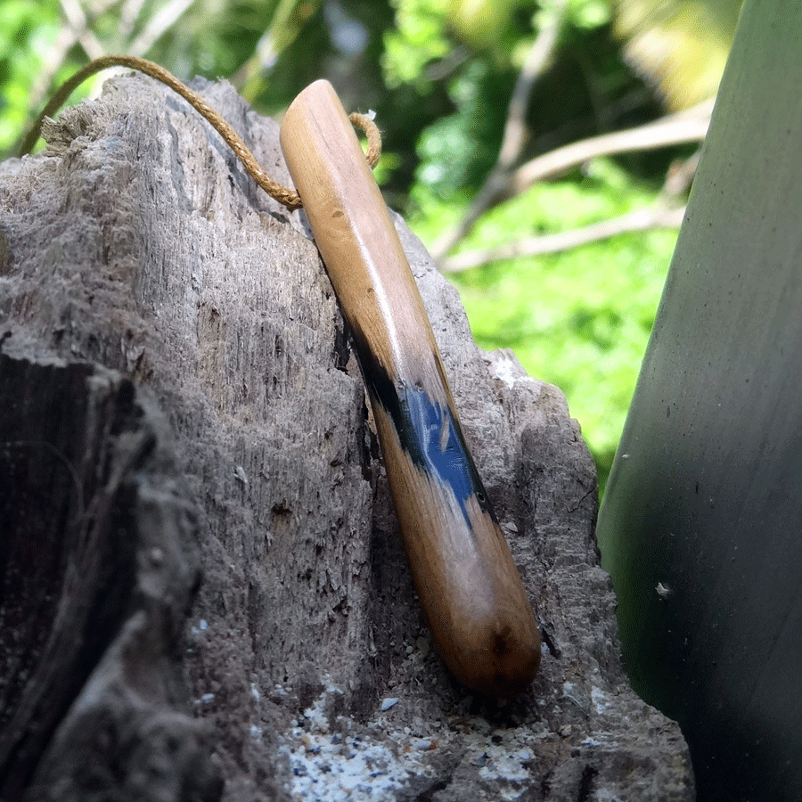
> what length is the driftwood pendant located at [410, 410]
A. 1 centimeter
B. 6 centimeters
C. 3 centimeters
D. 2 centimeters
B. 6 centimeters
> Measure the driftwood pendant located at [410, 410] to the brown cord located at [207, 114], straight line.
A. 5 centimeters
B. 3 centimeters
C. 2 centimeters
A. 5 centimeters
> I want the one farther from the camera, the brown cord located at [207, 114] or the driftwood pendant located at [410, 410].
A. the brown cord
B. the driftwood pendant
A. the brown cord
